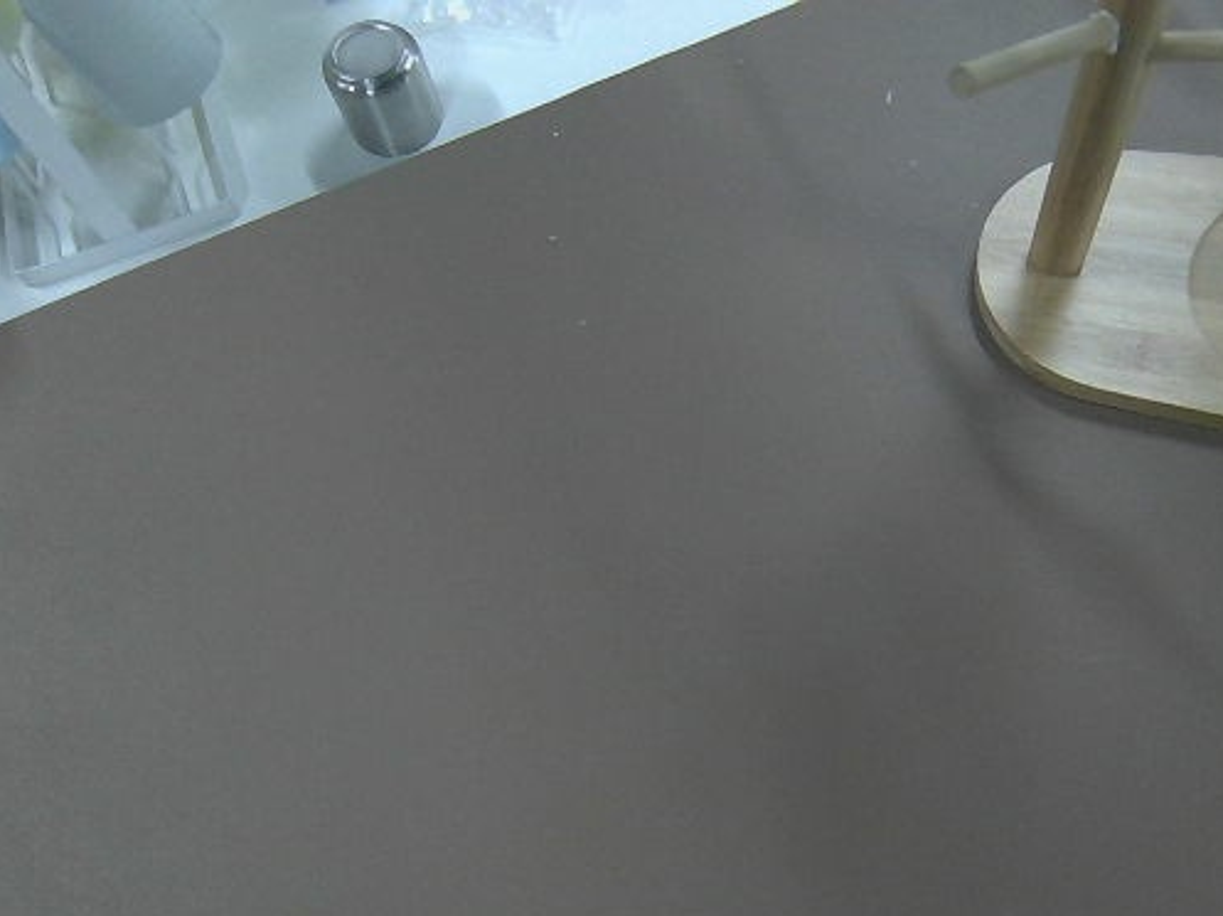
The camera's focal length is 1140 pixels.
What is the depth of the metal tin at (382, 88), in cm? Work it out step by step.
Real size ≈ 5.5 cm
Edges: (339, 110), (425, 67)
Size in pixels = sqrt((425 - 339)^2 + (110 - 67)^2) = 96 px
Distance = focal length * real size / size in pixels = 1140 * 5.5 / 96 = 65.3 cm
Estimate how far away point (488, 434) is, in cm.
49.1
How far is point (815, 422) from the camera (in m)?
0.485
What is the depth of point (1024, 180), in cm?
51.4
